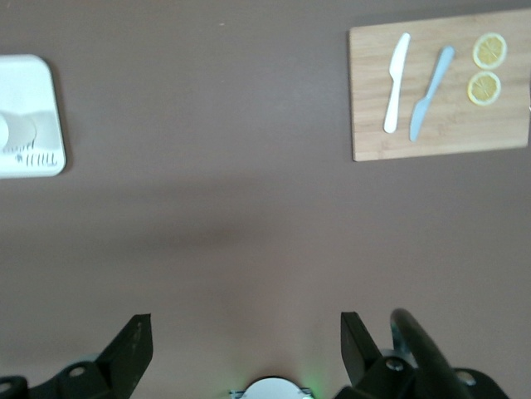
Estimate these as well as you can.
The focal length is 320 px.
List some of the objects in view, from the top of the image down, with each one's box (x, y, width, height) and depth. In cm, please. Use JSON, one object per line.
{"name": "wooden cutting board", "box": [349, 8, 182, 153], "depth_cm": 60.8}
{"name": "lemon slice", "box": [473, 32, 34, 38], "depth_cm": 58.3}
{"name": "white knife", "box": [384, 32, 27, 101], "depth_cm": 58.5}
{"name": "light blue knife", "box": [410, 46, 45, 96], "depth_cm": 57.8}
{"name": "white plastic tray", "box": [0, 55, 66, 124], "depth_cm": 60.3}
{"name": "lemon slice", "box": [467, 71, 34, 35], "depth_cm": 59.5}

